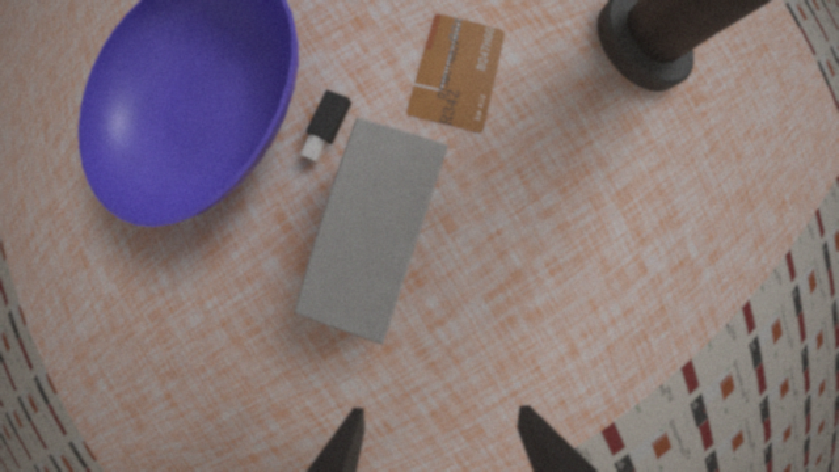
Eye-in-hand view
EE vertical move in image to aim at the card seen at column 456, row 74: up
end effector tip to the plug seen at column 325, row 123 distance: 187 millimetres
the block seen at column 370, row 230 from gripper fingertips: 97 millimetres
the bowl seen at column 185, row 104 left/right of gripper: left
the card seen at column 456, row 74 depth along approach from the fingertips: 113 millimetres
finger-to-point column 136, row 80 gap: 328 millimetres
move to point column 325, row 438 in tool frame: left 80 millimetres, down 84 millimetres, forward 100 millimetres
